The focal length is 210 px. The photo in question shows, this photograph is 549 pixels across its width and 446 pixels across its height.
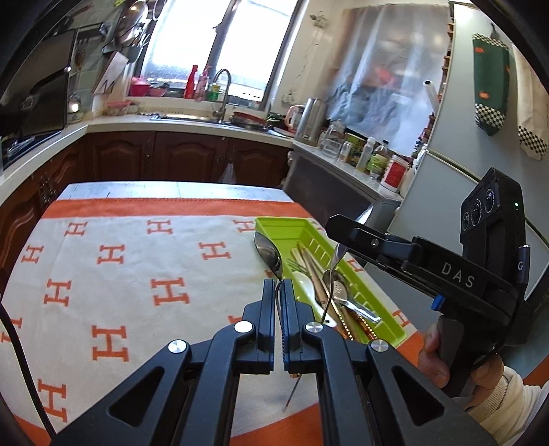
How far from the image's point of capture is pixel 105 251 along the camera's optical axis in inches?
10.03

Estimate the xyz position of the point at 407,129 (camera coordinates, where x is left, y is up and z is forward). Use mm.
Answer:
(-678, 518, 811)

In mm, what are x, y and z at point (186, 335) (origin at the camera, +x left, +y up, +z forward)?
(98, -117, 205)

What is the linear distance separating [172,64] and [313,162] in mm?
1295

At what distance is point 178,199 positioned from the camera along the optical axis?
0.447 m

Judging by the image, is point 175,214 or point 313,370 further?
point 175,214

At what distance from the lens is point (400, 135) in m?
0.853

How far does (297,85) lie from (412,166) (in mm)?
1189

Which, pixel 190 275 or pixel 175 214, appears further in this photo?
pixel 175 214

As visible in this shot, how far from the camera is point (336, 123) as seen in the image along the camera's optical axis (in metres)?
1.034

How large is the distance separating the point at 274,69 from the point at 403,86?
41.71 inches

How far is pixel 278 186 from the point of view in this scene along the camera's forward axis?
1.257 metres

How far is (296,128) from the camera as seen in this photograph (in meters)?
1.317

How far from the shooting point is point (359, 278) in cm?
31.1

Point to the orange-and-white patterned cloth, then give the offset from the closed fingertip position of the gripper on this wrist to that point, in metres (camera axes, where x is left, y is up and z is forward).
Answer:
(137, 274), offset (0.190, -0.025, 0.117)

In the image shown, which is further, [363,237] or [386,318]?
[386,318]

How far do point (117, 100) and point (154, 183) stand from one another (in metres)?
1.034

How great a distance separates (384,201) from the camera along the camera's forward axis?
68.8cm
